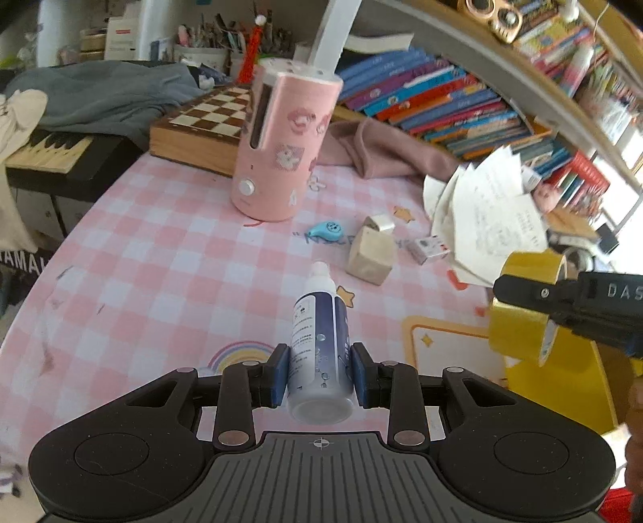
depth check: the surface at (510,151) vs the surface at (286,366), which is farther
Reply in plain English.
The surface at (510,151).
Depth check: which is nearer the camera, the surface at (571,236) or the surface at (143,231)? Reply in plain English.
The surface at (143,231) is nearer the lens.
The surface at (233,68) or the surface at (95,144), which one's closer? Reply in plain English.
the surface at (95,144)
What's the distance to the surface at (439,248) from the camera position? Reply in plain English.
The surface at (439,248) sits about 14.7 inches away.
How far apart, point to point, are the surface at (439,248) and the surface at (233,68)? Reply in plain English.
They're about 23.6 inches apart.
